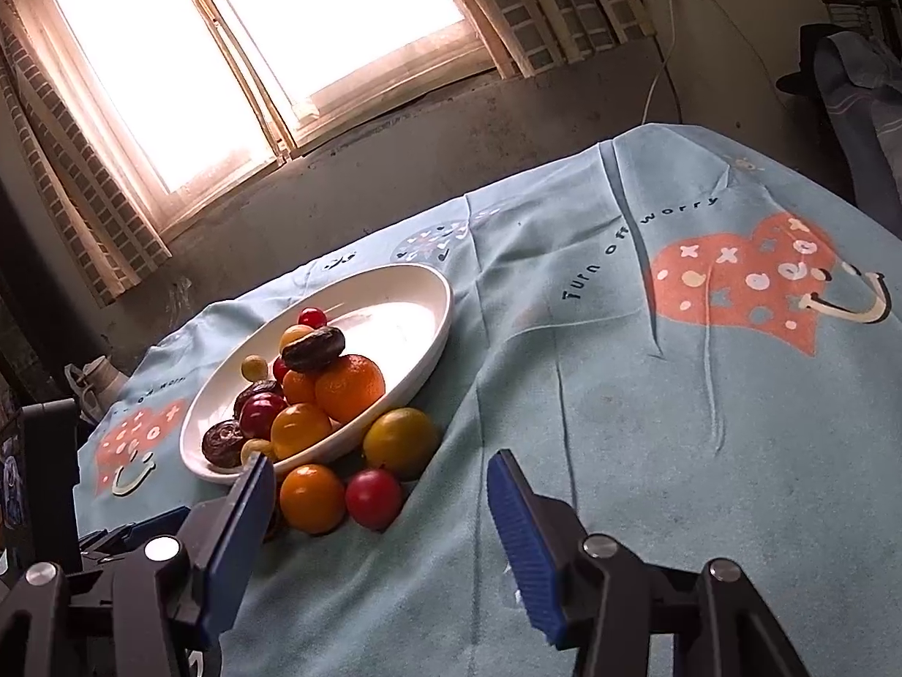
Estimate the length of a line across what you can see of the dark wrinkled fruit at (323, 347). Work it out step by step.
Physical size ≈ 4.3 cm
Edges: (287, 366), (344, 337)
Size in pixels = √((344 - 287)² + (366 - 337)²) = 64 px
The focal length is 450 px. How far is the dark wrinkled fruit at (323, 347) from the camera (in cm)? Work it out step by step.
Depth = focal length × physical size / size in pixels = 450 × 4.3 / 64 = 30.2 cm
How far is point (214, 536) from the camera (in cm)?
8.2
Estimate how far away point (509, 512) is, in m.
0.093
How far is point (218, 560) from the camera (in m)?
0.076
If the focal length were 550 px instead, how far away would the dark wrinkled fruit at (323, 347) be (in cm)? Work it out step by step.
Depth = focal length × physical size / size in pixels = 550 × 4.3 / 64 = 37.0 cm
